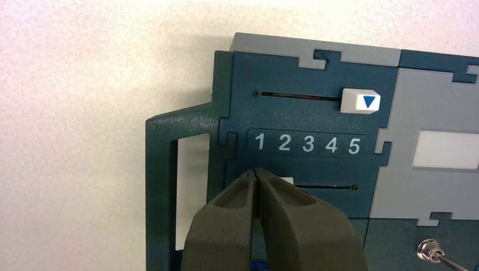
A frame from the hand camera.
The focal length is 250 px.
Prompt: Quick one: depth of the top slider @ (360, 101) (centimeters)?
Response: 13cm.

